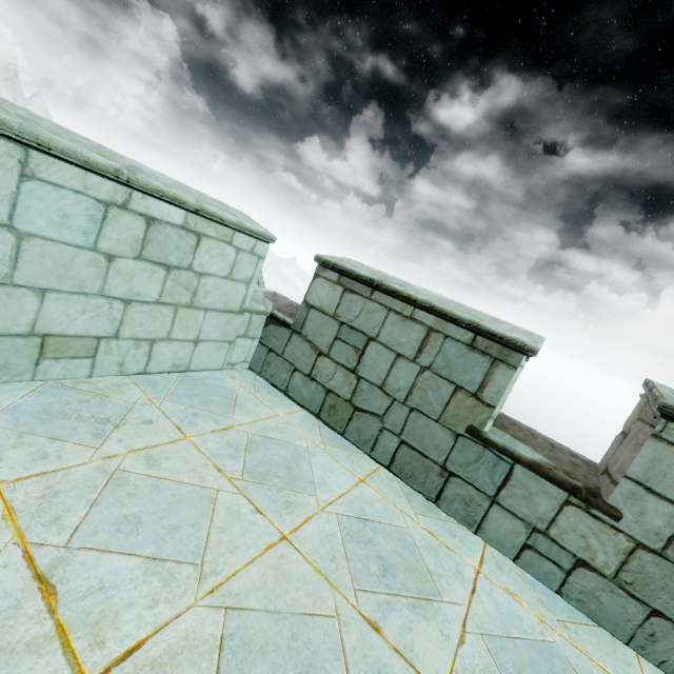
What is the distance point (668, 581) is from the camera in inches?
89.4

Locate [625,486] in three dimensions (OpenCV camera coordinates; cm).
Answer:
(205, 106, 240)

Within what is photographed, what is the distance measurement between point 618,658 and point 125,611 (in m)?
3.02

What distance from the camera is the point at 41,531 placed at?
1.55m

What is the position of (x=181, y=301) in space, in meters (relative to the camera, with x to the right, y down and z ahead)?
(-1.45, -0.33, 3.15)

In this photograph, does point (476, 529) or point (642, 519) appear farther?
point (476, 529)

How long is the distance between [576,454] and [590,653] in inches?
54.6

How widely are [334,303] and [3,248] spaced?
2589 millimetres

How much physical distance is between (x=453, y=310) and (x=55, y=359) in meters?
3.24

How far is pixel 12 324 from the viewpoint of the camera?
224cm

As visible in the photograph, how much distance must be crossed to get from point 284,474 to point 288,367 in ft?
5.07

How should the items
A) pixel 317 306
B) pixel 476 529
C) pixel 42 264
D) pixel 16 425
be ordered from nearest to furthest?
pixel 16 425, pixel 42 264, pixel 476 529, pixel 317 306

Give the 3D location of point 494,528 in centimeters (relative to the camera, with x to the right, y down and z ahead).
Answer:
(131, 159, 281)

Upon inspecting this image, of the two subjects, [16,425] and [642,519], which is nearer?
[16,425]

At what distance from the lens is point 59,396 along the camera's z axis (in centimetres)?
244

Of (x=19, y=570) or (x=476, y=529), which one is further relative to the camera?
(x=476, y=529)

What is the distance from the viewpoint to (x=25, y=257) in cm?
214

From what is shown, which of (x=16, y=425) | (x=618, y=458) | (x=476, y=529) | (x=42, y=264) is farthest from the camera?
(x=476, y=529)

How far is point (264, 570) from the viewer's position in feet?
5.93

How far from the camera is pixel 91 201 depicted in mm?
2285

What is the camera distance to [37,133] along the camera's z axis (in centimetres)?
193

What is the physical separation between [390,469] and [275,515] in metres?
1.45

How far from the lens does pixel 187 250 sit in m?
2.98
